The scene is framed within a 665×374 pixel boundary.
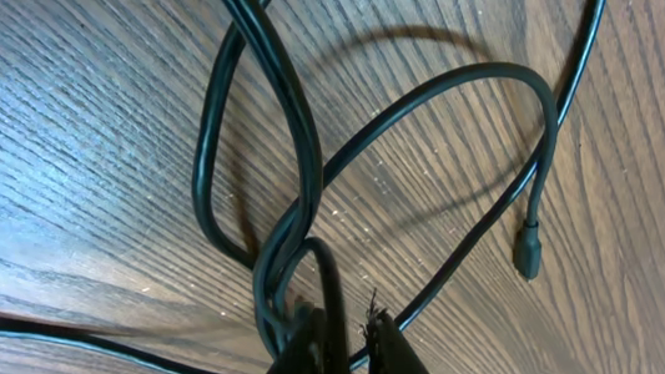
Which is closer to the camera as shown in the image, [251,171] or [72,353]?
[251,171]

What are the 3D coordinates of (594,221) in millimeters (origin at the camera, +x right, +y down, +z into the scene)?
(133, 17, 196)

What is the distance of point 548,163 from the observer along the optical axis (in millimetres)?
160

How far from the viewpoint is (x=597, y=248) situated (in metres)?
0.212

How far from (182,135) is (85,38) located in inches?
1.31

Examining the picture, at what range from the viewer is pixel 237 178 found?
13.4 cm

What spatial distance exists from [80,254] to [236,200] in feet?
0.175

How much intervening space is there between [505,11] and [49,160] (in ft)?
0.461

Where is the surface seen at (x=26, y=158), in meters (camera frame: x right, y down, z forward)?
(-0.083, -0.008, 0.115)

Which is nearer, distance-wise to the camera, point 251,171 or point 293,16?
point 293,16

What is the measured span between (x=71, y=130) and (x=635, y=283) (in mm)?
307

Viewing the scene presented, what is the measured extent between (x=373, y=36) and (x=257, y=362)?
0.510ft

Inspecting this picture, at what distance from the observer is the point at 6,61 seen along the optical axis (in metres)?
0.101

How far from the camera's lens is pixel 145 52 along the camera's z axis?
0.106m

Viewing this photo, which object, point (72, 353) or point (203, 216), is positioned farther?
point (72, 353)

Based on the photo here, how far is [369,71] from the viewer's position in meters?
0.123

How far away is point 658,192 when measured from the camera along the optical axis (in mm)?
196

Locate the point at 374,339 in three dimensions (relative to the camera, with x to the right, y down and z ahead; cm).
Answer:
(0.9, 3.1, 8.1)

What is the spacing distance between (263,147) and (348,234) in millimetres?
52

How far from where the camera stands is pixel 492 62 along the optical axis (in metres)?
0.128

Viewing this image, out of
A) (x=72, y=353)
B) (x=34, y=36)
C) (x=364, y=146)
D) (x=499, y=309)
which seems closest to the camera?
(x=34, y=36)

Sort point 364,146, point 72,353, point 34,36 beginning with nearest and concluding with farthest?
point 34,36, point 364,146, point 72,353

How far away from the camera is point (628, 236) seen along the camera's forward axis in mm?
212
